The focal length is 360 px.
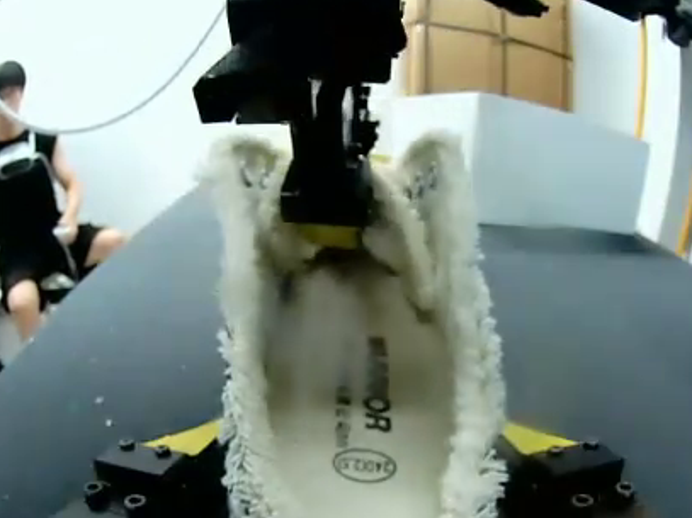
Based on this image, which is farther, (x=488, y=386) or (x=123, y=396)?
(x=123, y=396)

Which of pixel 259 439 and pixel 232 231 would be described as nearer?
pixel 259 439

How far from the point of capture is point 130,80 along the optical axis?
132.7 cm

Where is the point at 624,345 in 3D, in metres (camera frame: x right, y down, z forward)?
(0.172, 0.049, 0.169)

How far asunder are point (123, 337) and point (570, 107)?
1.84 metres

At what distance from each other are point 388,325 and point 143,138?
174.0 cm

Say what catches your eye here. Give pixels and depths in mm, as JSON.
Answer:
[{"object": "insole", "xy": [359, 408], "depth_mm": 112}]

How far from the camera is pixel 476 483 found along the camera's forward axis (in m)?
0.07

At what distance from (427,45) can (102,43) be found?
1513 mm

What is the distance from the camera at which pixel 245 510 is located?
6.8cm

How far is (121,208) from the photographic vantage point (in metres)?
1.56

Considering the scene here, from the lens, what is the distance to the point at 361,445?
9.9cm

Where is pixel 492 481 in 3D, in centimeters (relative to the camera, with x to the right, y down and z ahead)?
(3.5, 5.3, 7.0)

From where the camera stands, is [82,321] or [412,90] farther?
[412,90]

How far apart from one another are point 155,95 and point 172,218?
4.537ft

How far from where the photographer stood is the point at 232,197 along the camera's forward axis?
0.11 metres

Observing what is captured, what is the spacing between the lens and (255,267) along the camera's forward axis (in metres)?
0.11

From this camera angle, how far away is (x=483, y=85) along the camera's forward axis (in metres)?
1.32
